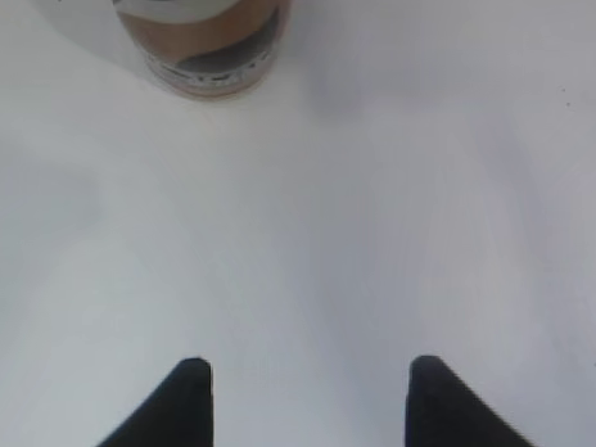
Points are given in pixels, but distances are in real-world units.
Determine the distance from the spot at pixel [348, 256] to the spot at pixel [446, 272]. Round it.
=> 2 inches.
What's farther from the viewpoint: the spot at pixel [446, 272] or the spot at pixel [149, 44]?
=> The spot at pixel [446, 272].
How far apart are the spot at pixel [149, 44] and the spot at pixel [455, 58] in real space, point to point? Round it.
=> 6 inches.
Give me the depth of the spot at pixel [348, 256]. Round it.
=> 11 inches.
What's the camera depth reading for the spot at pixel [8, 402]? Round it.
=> 11 inches.
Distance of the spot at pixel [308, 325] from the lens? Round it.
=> 11 inches.
